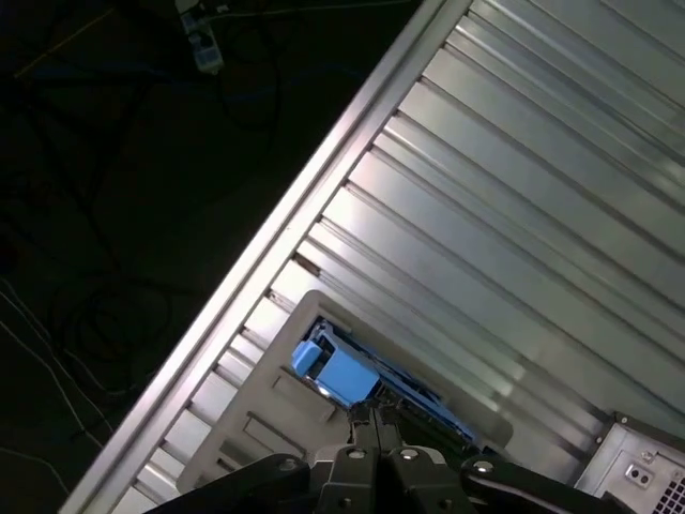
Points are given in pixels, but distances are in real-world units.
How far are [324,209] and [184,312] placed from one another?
3.042 ft

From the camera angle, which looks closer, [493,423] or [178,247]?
[493,423]

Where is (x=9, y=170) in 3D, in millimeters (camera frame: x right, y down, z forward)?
(-934, -256, 1173)

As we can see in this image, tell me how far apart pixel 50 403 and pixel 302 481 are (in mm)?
1392

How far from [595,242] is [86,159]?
49.95 inches

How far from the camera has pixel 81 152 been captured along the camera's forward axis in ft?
3.860

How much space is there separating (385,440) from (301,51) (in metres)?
1.284

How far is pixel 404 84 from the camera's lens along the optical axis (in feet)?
1.262

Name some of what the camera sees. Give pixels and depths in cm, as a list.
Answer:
- grey fixture plate [260, 413]: 35.7 cm
- disk [341, 371]: 21.4 cm

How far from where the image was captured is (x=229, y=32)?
121.1 centimetres

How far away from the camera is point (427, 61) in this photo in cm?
38.6

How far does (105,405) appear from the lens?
1182mm

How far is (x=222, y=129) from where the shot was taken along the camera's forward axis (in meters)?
1.202

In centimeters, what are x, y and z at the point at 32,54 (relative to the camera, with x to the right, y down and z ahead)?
(-87.3, -58.6, 118.1)

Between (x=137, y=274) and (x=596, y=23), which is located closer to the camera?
(x=596, y=23)

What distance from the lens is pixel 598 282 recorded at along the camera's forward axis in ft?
1.249

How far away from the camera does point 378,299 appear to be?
0.374 metres
